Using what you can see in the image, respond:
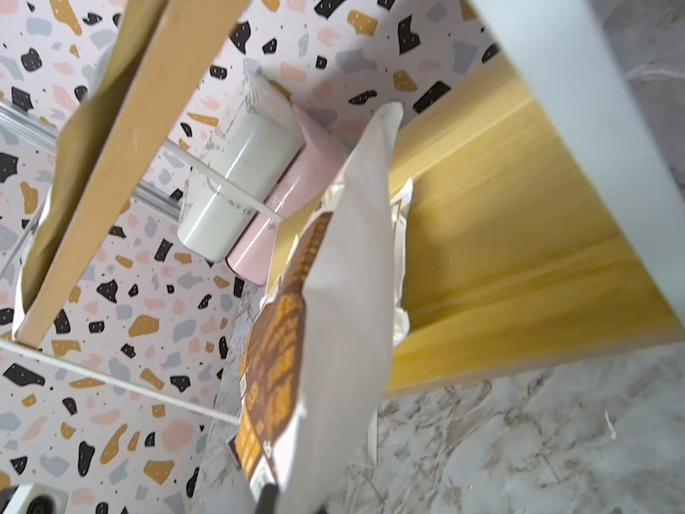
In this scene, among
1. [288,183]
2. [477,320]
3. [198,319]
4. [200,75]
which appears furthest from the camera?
[198,319]

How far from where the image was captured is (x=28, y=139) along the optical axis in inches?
26.52

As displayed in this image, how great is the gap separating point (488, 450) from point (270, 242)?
32.7 centimetres

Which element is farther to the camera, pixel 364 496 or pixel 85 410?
pixel 85 410

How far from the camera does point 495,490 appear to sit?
1.028 ft

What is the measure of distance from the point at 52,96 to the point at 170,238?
12.45 inches

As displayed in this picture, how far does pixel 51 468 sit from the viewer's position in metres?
0.558

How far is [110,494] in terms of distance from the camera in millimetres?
601

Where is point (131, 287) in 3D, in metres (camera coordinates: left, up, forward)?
(0.423, -0.057, 0.732)

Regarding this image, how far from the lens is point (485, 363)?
0.188 metres

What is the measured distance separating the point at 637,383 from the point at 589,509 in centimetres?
8.3

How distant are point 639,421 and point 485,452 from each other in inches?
4.15

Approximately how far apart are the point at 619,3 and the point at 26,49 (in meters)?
0.780

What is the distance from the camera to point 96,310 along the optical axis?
676 mm

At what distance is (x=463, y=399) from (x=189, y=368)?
0.586m

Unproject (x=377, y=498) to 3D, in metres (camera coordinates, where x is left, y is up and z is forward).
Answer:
(-0.032, -0.221, 0.381)

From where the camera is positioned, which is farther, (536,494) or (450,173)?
(536,494)

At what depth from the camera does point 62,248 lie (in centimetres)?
13.2

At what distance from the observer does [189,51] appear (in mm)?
83

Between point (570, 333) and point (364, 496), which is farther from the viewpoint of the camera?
point (364, 496)

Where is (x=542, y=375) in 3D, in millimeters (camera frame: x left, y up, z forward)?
(-155, -88, 330)

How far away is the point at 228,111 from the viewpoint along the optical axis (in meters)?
0.551

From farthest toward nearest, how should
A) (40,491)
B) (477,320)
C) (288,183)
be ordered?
1. (288,183)
2. (40,491)
3. (477,320)
